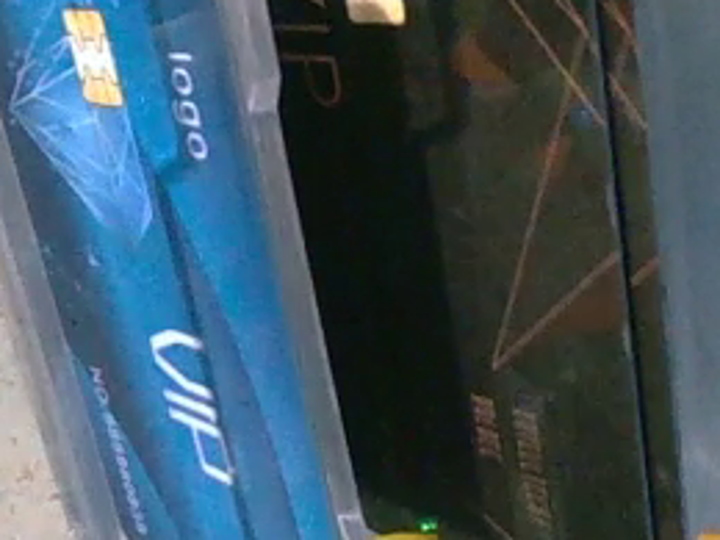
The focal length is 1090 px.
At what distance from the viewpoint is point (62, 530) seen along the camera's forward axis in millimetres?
185

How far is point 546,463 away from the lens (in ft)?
0.385

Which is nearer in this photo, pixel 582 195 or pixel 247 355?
pixel 582 195

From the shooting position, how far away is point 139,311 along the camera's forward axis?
0.140 m

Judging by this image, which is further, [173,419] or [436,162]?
[173,419]

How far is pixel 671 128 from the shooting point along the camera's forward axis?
0.152 m

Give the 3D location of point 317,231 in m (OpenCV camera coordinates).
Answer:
(-0.004, -0.004, 0.124)

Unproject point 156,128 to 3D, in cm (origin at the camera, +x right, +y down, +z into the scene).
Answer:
(-2.1, -1.5, 12.0)

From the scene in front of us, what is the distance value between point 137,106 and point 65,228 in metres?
0.032

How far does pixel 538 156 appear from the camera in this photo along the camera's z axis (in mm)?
101

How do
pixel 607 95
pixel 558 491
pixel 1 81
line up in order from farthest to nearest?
pixel 1 81
pixel 558 491
pixel 607 95

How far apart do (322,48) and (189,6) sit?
1.4 cm

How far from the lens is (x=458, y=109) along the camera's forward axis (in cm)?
10.5

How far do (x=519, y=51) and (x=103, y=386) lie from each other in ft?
0.282

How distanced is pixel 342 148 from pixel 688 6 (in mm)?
60

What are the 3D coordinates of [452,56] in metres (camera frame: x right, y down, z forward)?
(0.009, -0.020, 0.103)

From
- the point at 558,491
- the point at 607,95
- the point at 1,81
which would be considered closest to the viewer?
the point at 607,95

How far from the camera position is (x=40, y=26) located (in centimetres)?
13.1

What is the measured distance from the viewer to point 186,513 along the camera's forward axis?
0.154 meters

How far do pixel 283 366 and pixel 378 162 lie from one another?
0.080 feet

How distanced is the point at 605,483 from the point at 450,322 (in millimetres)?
24

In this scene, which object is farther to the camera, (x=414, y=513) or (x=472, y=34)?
(x=414, y=513)

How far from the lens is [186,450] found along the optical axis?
0.146 m
